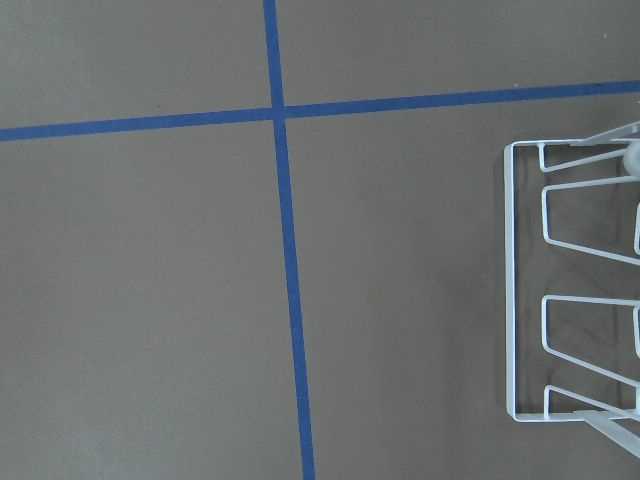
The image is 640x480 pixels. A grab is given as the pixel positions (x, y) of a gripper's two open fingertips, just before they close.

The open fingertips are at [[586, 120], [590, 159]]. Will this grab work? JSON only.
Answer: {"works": true}

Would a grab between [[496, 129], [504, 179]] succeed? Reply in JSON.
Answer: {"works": false, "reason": "misses"}

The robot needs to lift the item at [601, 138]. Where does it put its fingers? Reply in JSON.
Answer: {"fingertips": [[580, 116], [587, 166]]}

